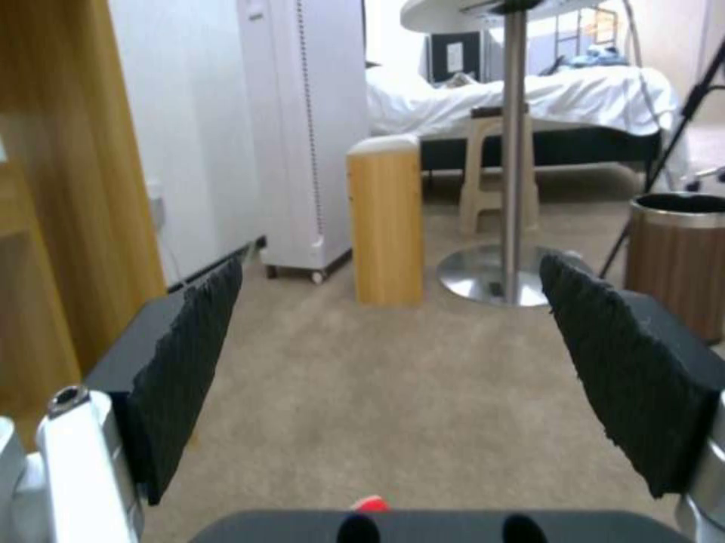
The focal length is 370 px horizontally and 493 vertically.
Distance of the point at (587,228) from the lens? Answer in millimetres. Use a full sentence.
The estimated depth of the point at (587,228) from the camera is 1747 mm.
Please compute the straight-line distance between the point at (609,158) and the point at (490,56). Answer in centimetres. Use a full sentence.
Going straight from the point at (609,158) to the point at (490,56) covers 303.6 cm.
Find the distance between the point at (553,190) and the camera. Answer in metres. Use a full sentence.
The point at (553,190) has a depth from the camera of 2.447 m.
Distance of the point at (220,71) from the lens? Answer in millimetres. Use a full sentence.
The point at (220,71) lies at roughly 1759 mm from the camera.
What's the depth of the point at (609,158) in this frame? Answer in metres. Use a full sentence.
The point at (609,158) is at a depth of 2.027 m.
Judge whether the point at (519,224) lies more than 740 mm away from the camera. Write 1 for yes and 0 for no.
1
